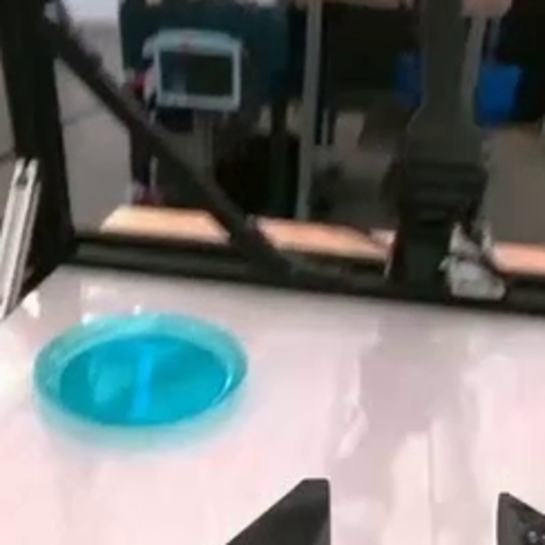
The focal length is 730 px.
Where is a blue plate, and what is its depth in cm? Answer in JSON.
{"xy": [139, 369], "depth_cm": 55.6}
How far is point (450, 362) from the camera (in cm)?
60.3
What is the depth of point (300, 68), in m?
2.606
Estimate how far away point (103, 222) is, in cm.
77.2
